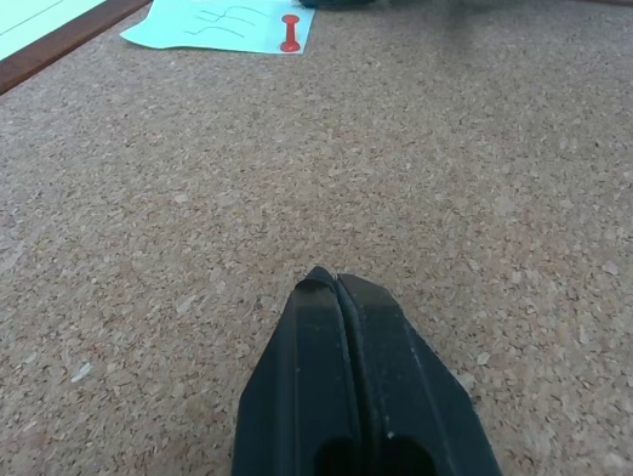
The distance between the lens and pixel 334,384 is 6.7 cm.
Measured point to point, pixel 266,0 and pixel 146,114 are 9.8 cm apart.
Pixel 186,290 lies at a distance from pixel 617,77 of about 16.2 cm.
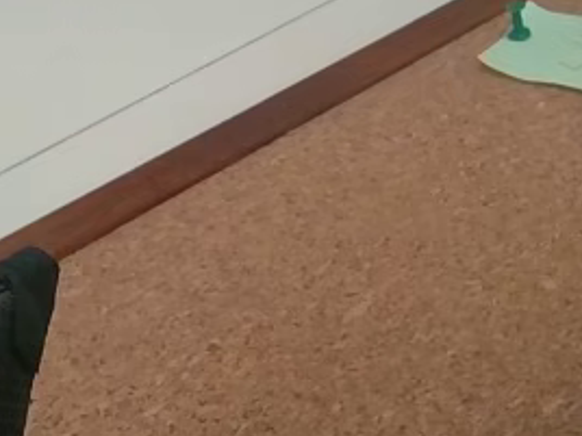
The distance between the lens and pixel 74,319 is 20.9 cm.
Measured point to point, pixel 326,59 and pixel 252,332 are 15.6 cm apart.
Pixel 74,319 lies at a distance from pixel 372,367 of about 7.4 cm.
